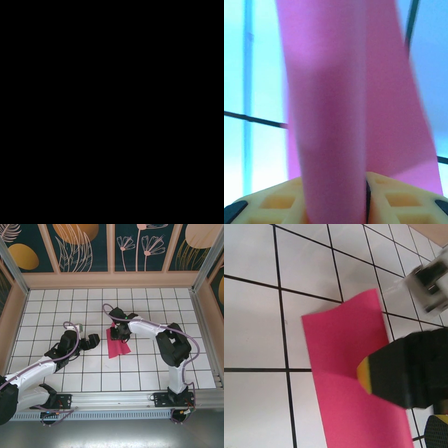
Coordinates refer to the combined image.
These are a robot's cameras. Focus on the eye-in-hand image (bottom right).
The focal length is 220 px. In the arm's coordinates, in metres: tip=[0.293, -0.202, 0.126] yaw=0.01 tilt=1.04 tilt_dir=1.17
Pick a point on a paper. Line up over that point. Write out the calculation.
Paper: at (352, 400)
Going straight down, the gripper lands at: (240, 435)
Gap right in the image: about 0.105 m
Gap up in the image: about 0.039 m
Image right, in the arm's axes = (cos(yaw), sin(yaw)) = (cos(0.01), sin(0.01)) = (1.000, 0.010)
Image up, in the arm's axes = (-sin(yaw), cos(yaw)) = (-0.010, 1.000)
Move = gap right * image right + gap up * image up = 0.105 * (1.000, 0.010) + 0.039 * (-0.010, 1.000) = (0.105, 0.040) m
New position = tip + move = (0.293, -0.202) + (0.105, 0.040) = (0.398, -0.162) m
Length of the move = sqrt(0.105^2 + 0.040^2) = 0.112 m
Lined up to begin with (within 0.02 m)? 0.112 >= 0.02, so no
